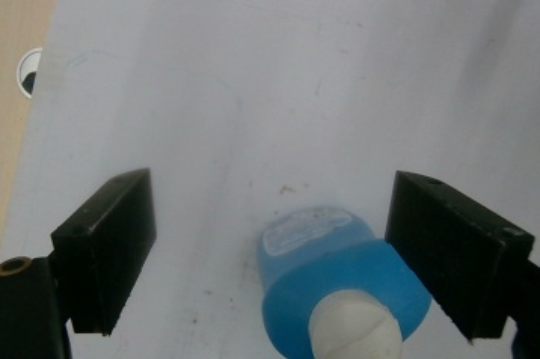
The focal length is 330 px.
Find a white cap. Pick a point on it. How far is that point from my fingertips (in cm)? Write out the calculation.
Where the fingertips would meet: at (266, 199), depth ≈ 11.4 cm
White cap: at (355, 331), depth ≈ 11.4 cm
Ahead = object depth - fingertip depth = 11.4 - 11.4 = 0.0 cm
Right of the fingertips ≈ 3.1 cm
Down from the fingertips ≈ 4.6 cm
Total distance = sqrt(ahead^2 + right^2 + down^2) = sqrt(0.0^2 + 3.1^2 + 4.6^2) = 5.5 cm
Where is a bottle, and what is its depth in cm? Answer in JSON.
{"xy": [347, 299], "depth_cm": 12.4}
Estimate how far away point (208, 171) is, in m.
0.310
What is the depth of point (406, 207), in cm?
9.5
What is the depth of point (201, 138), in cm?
31.0
